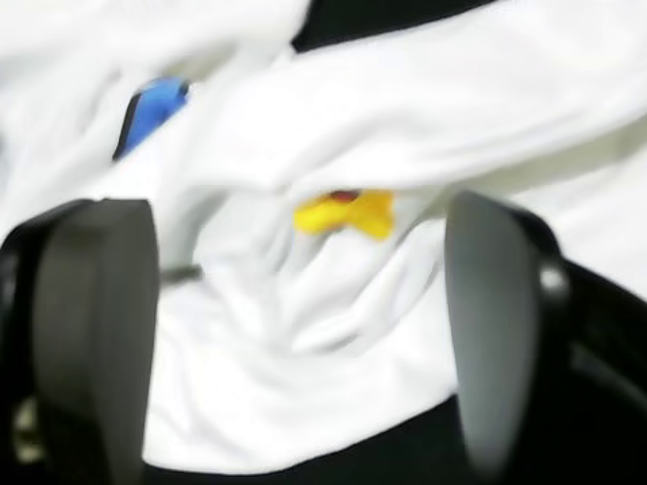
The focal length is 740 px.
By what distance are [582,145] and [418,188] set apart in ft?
0.18

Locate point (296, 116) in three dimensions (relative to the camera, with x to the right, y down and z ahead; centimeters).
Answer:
(-1.0, -4.6, 27.2)

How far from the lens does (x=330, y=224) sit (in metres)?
0.26

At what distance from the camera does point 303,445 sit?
261mm

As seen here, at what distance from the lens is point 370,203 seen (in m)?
0.26

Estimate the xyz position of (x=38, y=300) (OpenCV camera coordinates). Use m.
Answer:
(-0.030, 0.006, 0.076)

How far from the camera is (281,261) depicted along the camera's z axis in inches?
10.69

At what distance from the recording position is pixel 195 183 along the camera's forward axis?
28.4 cm

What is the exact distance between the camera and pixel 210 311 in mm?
299

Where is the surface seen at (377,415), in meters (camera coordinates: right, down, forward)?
(0.018, 0.059, 0.252)

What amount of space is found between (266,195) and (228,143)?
0.03m

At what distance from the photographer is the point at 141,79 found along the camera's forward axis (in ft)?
1.18

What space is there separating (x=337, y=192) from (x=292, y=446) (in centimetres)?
9.1

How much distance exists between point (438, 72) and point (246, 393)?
0.446 ft

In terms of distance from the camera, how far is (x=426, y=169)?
24.5 centimetres

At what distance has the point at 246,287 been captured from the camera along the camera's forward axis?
0.29 meters
